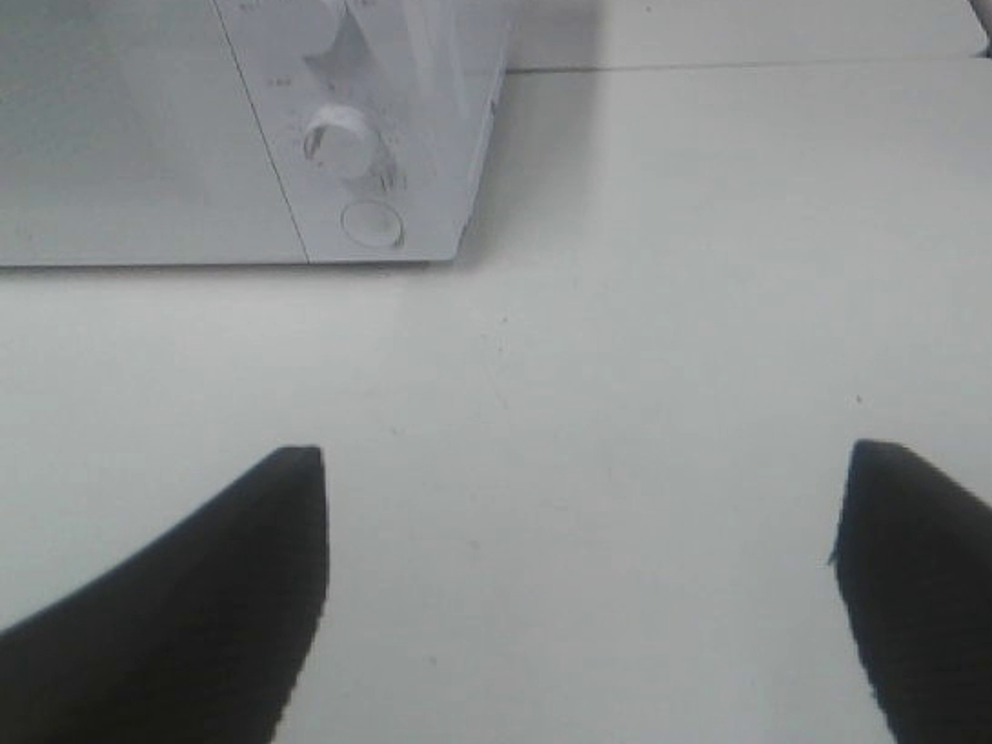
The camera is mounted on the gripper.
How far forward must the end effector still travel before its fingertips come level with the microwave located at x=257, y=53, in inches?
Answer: About 14.8 in.
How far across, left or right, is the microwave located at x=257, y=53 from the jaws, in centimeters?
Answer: Roughly 15.7 cm left.
